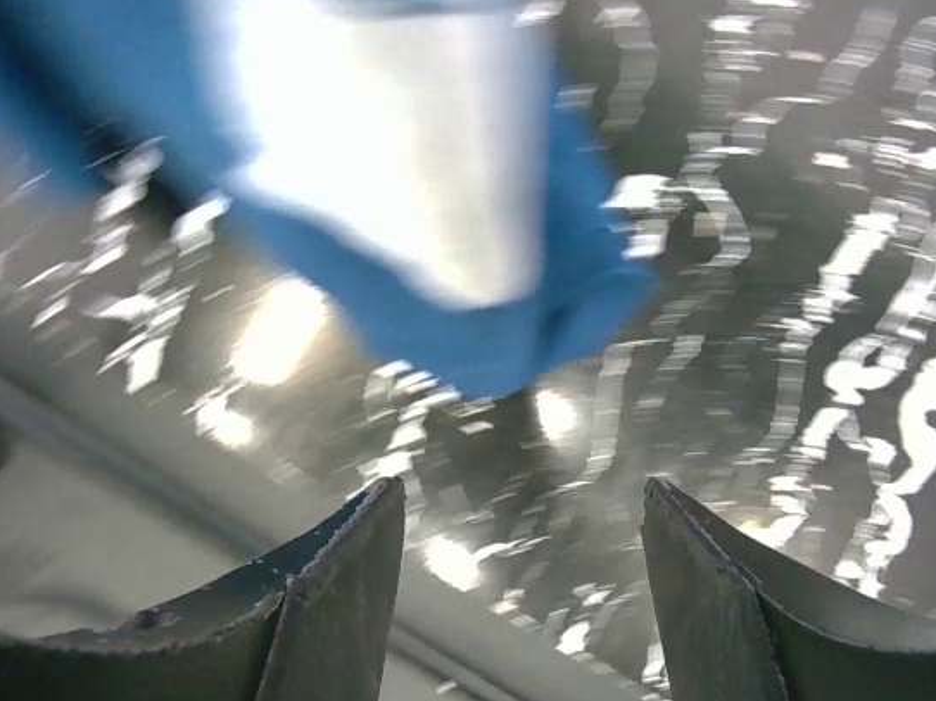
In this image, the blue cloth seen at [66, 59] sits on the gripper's left.
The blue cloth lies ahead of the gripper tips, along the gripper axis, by 200 mm.
